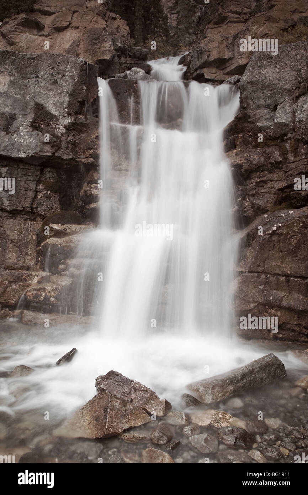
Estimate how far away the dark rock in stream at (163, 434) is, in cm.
378.3
